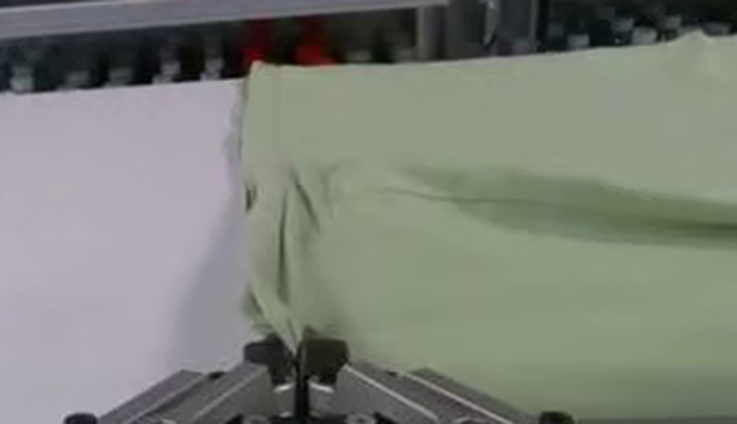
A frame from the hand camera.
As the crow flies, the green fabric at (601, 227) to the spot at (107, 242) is 203 mm.
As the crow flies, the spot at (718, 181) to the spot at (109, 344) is 266 mm.
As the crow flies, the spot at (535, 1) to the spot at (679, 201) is 635 mm.
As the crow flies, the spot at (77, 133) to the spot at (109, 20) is 601 mm.
